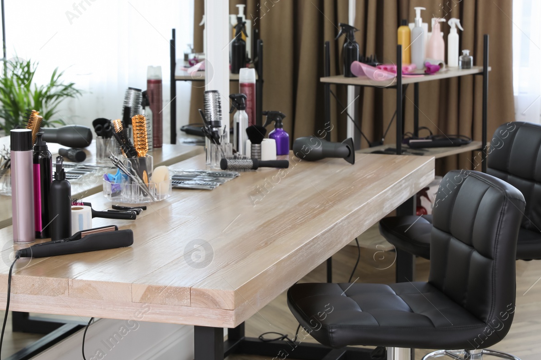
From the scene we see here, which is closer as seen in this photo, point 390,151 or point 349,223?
point 349,223

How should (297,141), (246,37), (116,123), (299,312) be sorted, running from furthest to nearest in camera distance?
(246,37) > (297,141) > (116,123) > (299,312)

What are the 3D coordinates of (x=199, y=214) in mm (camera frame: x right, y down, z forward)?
(-171, 84, 1848)

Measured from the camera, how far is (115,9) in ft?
7.13

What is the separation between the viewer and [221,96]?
2917mm

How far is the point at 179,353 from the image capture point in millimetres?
2683

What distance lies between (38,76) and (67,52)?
0.36ft

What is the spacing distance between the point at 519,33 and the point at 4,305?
10.2 feet

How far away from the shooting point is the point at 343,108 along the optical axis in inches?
163

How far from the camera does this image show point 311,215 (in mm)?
1836

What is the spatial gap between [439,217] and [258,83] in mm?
2073

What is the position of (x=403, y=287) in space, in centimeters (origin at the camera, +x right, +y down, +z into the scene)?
(32, 26, 184)

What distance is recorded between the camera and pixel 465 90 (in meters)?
3.88

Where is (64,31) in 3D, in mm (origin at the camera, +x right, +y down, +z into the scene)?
(-518, -376, 1935)

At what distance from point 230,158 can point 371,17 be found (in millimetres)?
1814

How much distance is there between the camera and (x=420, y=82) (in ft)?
12.9

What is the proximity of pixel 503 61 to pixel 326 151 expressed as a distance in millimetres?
1665

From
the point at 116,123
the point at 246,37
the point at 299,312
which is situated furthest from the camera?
the point at 246,37

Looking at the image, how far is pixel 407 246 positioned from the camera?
7.70ft

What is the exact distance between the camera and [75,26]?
6.47ft

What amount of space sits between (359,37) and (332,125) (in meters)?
0.49

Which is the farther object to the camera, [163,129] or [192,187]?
[163,129]
